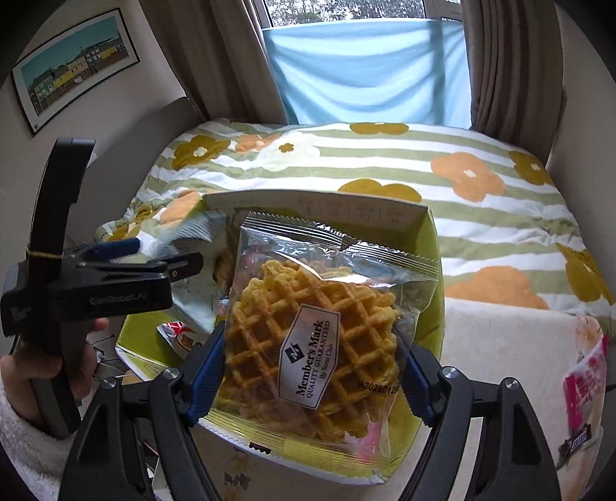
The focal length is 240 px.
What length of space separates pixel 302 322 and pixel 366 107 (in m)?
1.41

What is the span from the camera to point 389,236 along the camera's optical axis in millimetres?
264

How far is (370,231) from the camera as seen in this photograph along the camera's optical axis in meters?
0.27

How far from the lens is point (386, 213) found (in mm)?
244

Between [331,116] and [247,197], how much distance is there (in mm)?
1244

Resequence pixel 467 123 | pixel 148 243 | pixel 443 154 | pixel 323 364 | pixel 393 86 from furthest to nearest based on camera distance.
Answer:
pixel 393 86
pixel 467 123
pixel 443 154
pixel 148 243
pixel 323 364

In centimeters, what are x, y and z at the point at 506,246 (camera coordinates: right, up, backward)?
(54.0, 4.7, -47.7)

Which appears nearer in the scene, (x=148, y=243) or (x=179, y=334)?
(x=179, y=334)

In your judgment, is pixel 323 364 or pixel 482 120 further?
pixel 482 120

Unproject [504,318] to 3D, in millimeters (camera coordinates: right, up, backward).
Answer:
(272, -75, -239)

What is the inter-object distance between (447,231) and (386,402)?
609 mm

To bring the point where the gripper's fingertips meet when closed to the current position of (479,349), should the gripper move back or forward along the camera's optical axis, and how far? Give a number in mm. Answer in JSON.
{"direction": "forward", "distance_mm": 100}

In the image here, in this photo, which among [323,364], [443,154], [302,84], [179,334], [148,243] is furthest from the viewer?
[302,84]

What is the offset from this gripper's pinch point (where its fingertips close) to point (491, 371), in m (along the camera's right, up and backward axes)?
(0.229, -0.098, -0.078)

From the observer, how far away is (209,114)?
117.1 cm

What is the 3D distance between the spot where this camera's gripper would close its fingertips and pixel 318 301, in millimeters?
44

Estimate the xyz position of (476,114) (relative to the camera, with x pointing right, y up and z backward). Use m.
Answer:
(0.828, 0.738, -0.768)

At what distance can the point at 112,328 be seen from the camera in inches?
36.45

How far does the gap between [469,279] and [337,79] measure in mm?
1222

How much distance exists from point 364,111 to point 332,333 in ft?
4.67

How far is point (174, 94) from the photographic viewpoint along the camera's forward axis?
3.243ft

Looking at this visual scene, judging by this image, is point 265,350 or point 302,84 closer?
point 265,350

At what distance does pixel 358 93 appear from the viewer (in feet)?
3.45

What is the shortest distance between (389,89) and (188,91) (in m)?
1.17

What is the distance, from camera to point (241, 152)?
3.310 ft

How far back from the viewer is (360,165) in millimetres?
780

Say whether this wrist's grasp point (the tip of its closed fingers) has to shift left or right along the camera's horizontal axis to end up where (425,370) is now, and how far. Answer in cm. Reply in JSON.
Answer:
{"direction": "right", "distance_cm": 4.4}
